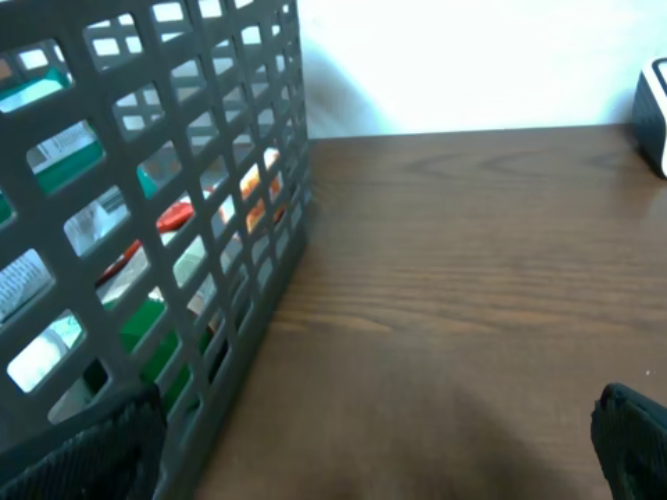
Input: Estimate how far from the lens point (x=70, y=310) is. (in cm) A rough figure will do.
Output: 14 cm
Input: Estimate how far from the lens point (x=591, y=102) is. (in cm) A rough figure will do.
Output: 52 cm
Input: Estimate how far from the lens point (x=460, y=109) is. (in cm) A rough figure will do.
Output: 56 cm
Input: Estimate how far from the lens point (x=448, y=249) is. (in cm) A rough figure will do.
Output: 38 cm
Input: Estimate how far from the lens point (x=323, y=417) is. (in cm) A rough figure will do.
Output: 27 cm
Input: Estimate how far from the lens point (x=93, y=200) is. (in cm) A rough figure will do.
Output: 15 cm
